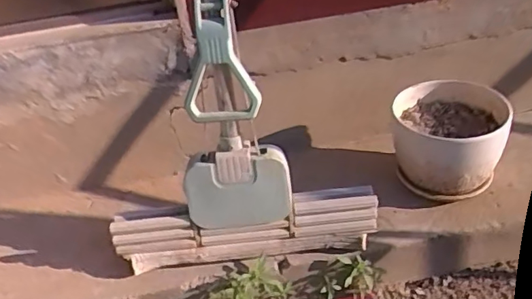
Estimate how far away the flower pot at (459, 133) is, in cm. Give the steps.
Endpoints: (392, 127), (511, 127)
Physical size ≈ 18.4 cm
Apparent size = 511 − 392 = 119 px
Focal length ≈ 550 px
Distance from the camera = focal length × physical size / apparent size = 550 × 18.4 / 119 = 85.0 cm
